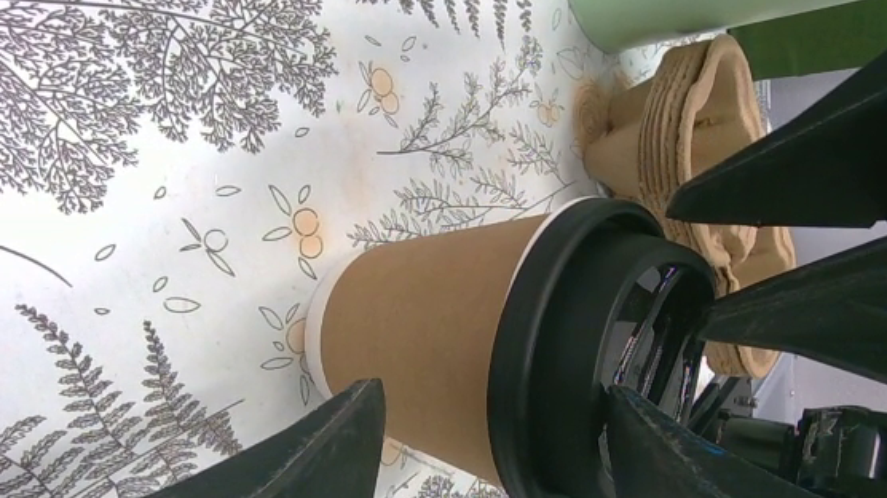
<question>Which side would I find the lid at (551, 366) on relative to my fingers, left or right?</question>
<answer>right</answer>
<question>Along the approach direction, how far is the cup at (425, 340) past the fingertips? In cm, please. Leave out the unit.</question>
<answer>1.5</answer>
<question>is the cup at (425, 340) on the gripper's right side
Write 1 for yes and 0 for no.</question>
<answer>0</answer>
